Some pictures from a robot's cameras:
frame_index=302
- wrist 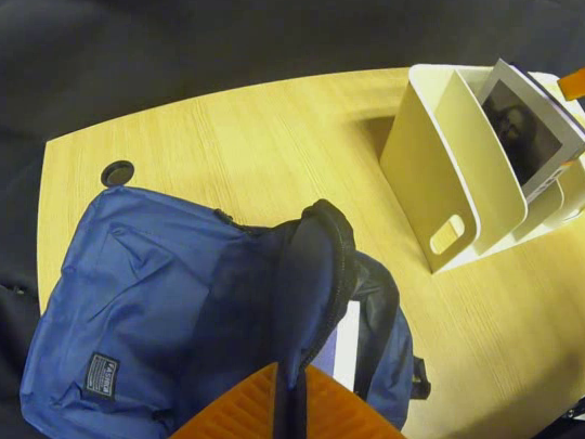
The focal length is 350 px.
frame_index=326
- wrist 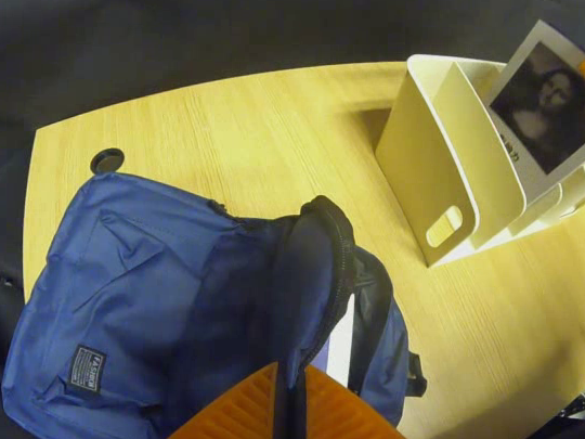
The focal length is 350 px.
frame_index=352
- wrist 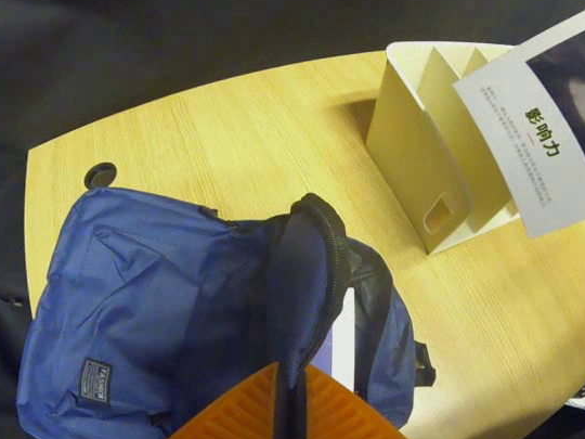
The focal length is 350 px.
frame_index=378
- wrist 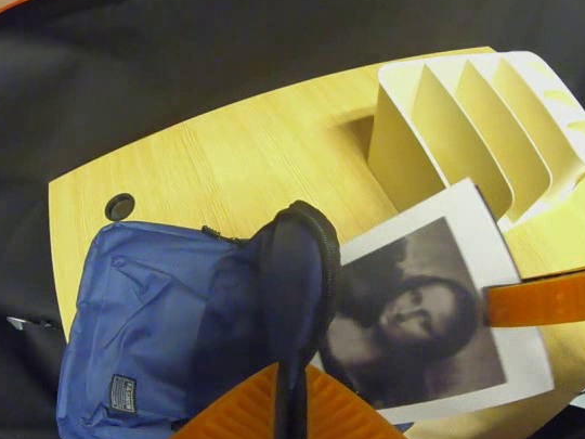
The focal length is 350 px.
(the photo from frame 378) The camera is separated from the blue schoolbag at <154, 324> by 325mm.
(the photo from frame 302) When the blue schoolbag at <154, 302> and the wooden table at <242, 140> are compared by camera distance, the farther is the wooden table.
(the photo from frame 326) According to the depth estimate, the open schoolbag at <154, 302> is 285mm from the camera.
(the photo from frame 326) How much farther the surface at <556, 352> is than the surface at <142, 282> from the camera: 98mm.
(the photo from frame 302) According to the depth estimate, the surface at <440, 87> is 435mm from the camera.
